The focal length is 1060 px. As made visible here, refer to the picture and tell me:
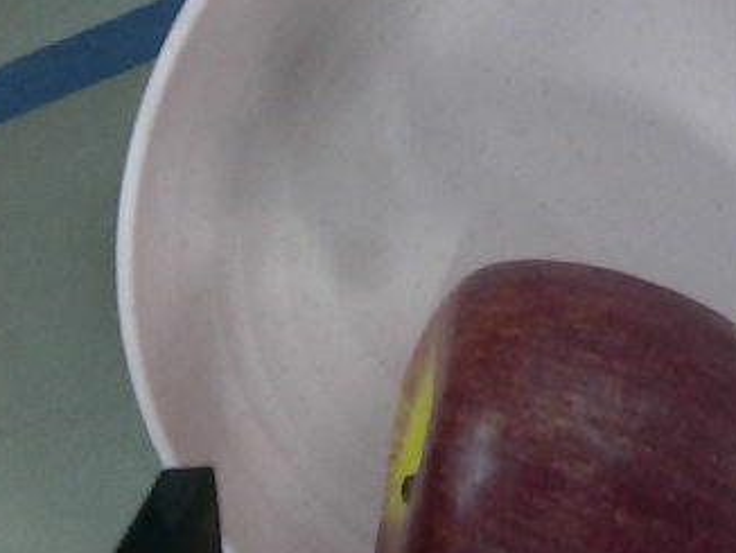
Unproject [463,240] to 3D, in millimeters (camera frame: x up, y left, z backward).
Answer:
(7, -19, -213)

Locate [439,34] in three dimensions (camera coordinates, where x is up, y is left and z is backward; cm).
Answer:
(4.6, -1.3, -19.9)

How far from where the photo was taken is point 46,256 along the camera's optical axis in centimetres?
22.0

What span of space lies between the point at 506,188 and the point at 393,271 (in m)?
0.028

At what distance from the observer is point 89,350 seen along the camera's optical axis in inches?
8.94

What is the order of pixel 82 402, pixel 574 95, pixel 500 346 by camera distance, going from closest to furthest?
pixel 500 346 → pixel 574 95 → pixel 82 402

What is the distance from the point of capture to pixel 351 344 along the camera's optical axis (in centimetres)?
21.9

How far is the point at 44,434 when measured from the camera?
0.234 m

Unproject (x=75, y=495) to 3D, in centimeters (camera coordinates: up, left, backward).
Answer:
(-4.8, 6.3, -23.9)

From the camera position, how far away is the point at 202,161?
0.195 meters

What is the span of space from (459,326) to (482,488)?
3.3 cm

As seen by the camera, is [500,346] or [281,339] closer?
[500,346]

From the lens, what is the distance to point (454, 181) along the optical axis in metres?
0.209

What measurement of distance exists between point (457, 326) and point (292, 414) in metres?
0.056

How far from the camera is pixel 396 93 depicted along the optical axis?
203mm

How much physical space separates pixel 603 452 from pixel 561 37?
8.6 cm

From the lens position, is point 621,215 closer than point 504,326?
No

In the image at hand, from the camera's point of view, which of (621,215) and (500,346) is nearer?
(500,346)

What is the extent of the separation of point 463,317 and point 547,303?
0.015 m

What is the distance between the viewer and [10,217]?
217 millimetres

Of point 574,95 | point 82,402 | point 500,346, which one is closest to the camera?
point 500,346

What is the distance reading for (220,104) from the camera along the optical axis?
192mm
